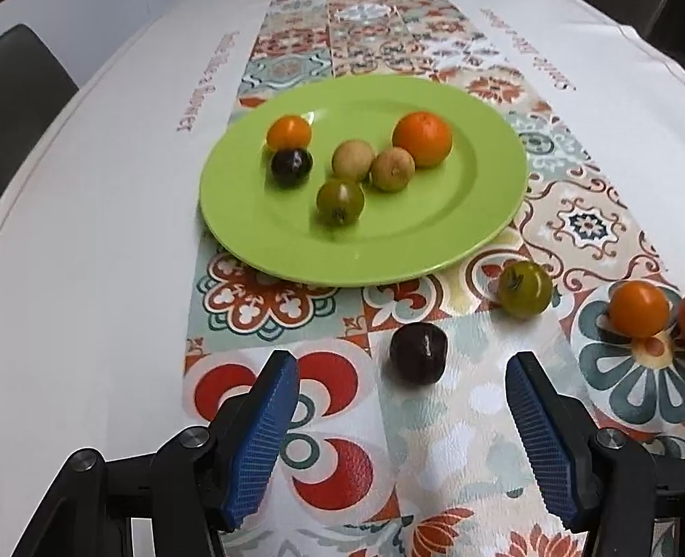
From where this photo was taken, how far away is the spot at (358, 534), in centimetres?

Roughly 14.7 cm

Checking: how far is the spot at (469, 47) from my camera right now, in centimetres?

Roughly 39.6 cm

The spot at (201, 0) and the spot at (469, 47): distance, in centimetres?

Roughly 64.8 cm

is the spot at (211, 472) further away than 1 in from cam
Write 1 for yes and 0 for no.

1

